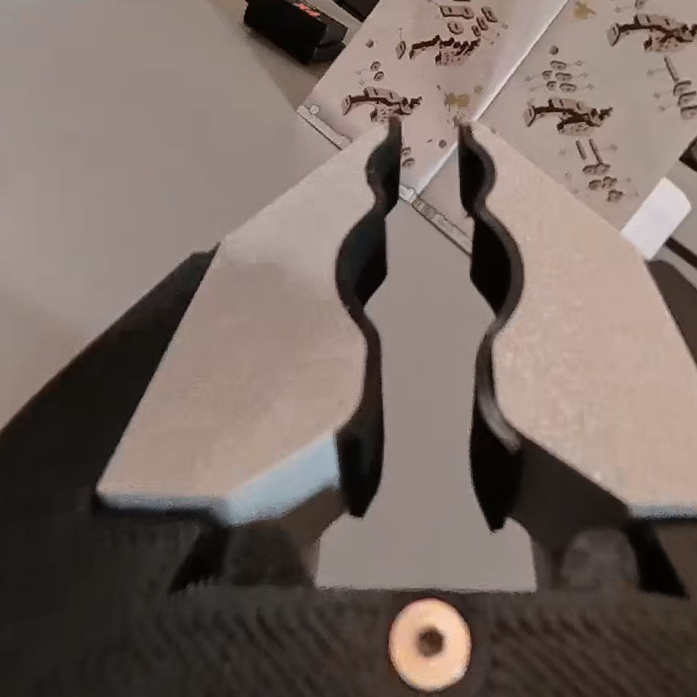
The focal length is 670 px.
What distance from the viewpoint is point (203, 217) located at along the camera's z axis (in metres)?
0.268

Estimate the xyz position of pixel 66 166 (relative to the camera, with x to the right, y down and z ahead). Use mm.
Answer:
(-107, -71, 260)

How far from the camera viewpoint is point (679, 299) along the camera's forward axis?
3.29 inches

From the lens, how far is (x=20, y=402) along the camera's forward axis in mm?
197

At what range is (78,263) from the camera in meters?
0.232

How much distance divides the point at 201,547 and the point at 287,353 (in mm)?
23

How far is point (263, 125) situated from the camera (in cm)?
32.6

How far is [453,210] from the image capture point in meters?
0.318

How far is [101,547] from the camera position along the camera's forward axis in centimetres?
6.9

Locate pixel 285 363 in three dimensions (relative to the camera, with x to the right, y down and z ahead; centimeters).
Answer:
(-0.7, 0.1, 8.2)

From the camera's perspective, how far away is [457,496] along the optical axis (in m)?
0.224

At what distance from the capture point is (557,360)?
79 mm

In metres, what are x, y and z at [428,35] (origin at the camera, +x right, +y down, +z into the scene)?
(0.040, -0.161, 0.316)
